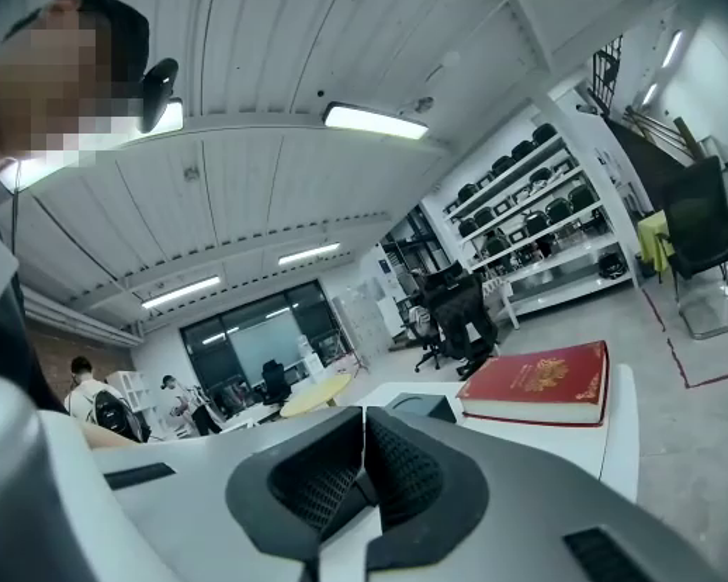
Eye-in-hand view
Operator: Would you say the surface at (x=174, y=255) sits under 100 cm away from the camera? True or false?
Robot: false
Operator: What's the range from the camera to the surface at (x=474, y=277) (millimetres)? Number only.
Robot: 1699
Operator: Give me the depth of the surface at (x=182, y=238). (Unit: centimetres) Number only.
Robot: 218.3
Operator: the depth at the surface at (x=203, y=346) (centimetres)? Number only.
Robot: 361.4
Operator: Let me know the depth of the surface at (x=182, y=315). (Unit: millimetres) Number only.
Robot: 3565
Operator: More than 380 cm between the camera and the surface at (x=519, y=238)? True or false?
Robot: false
